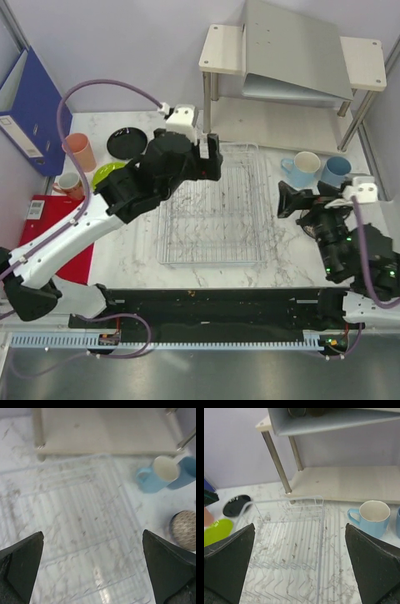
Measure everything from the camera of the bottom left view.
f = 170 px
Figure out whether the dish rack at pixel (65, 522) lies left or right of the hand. left
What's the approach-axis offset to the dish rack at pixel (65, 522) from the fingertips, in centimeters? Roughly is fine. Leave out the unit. 21
